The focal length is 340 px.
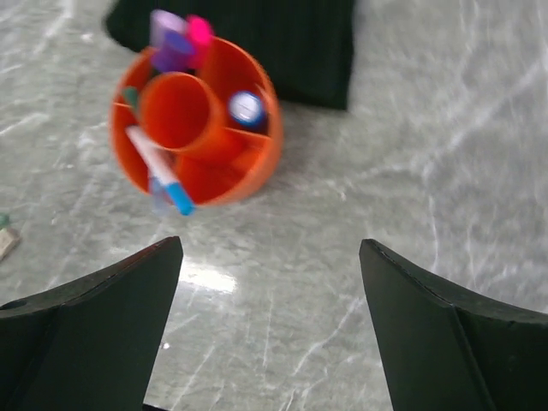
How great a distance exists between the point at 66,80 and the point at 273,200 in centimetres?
29.9

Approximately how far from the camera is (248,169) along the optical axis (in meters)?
0.35

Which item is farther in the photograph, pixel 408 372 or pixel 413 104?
pixel 413 104

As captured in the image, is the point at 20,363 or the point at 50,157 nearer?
the point at 20,363

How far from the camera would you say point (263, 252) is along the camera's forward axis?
37.4cm

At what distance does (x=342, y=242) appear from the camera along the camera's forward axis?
36.2 centimetres

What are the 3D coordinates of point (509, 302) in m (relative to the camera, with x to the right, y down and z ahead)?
(0.232, 0.100, 0.338)

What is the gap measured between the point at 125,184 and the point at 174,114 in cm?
14.4

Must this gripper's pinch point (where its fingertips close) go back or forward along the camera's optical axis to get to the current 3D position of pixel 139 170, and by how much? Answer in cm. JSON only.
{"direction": "forward", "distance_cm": 15.9}

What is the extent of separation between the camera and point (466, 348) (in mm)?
62

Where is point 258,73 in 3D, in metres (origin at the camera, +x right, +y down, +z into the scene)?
(-0.019, -0.112, 0.289)

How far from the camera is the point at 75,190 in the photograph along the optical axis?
1.334 feet

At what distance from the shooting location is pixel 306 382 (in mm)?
364

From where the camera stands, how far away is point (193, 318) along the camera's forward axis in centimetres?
38.3

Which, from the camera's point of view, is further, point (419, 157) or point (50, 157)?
point (50, 157)

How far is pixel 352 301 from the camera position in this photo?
360mm

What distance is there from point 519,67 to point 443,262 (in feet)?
0.71

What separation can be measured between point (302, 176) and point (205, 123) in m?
0.12

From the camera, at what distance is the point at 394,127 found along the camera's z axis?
0.36 metres

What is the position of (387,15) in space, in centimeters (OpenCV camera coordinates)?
(11.6, -20.3, 36.1)

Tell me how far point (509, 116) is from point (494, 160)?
0.05 meters

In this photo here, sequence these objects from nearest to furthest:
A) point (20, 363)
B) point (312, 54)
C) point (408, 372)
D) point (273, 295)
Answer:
point (20, 363) < point (408, 372) < point (312, 54) < point (273, 295)

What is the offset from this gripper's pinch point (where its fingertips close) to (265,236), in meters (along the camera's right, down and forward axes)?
(-0.012, 0.018, 0.225)

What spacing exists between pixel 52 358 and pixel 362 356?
345 millimetres

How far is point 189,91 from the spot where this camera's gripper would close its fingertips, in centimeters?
18.9

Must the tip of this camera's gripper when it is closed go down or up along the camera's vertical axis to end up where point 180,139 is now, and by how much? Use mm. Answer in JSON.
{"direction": "up", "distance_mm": 77}

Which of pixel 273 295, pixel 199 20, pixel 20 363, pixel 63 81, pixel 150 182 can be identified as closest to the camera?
pixel 20 363
